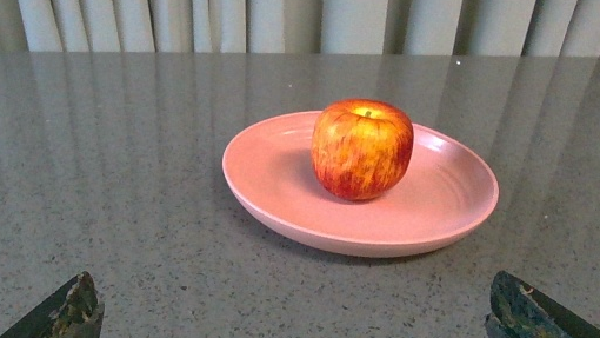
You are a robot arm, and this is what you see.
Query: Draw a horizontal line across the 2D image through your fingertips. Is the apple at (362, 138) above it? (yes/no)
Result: yes
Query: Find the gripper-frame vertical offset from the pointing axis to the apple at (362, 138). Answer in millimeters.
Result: down by 58 mm
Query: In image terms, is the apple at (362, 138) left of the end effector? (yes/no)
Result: no
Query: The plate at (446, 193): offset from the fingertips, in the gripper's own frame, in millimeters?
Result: right by 140 mm, down by 111 mm, forward by 214 mm
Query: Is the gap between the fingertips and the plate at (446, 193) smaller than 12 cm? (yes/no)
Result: no
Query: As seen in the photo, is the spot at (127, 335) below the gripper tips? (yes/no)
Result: yes
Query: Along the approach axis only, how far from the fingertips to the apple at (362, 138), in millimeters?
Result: 196 mm
